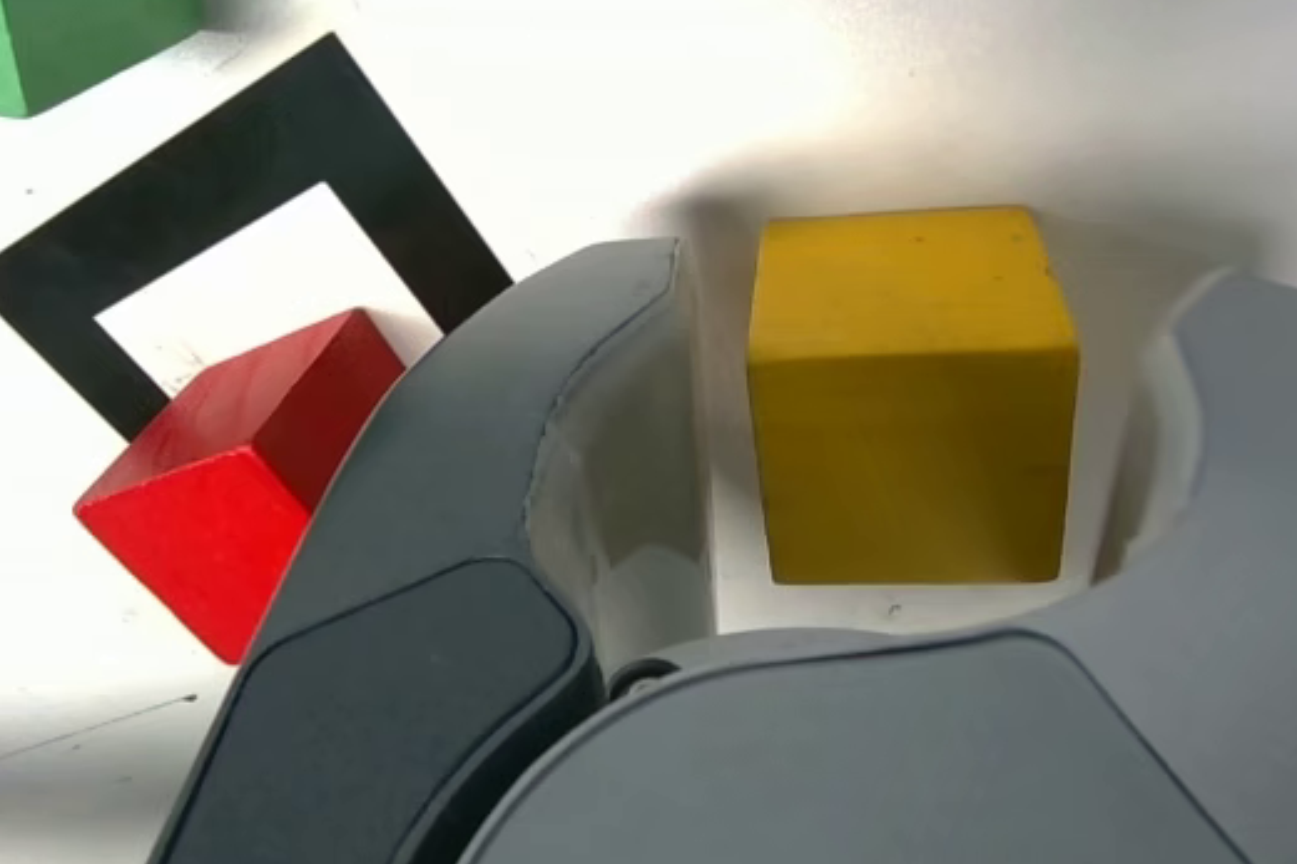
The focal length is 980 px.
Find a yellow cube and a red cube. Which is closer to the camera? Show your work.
Yellow cube: pixel (914, 337), depth ≈ 11.6 cm
Red cube: pixel (210, 496), depth ≈ 14.9 cm
Depths: 11.6 < 14.9
Closer: yellow cube
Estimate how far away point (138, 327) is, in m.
0.18
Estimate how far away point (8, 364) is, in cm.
19.4
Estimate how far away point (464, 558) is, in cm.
7.5
